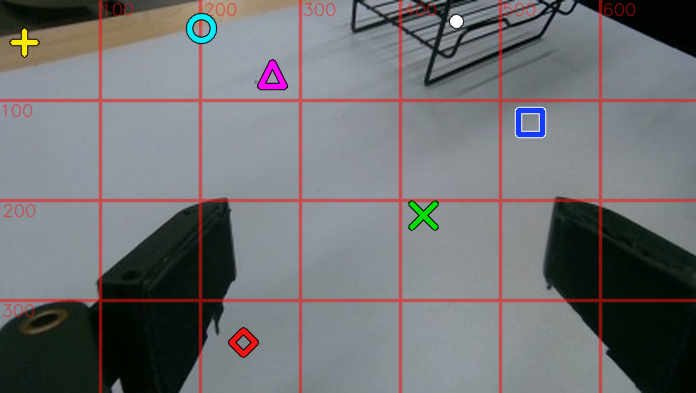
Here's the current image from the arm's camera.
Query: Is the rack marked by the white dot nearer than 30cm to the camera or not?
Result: No
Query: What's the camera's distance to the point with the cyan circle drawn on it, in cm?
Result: 35.8cm
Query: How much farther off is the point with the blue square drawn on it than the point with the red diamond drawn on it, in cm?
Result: 13.8cm
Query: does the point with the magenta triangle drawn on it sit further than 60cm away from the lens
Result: No
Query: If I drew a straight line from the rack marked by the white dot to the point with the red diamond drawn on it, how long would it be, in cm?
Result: 40.9cm
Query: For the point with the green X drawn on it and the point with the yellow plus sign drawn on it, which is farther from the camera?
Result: The point with the yellow plus sign drawn on it
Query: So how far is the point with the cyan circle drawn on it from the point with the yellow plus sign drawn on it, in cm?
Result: 15.1cm
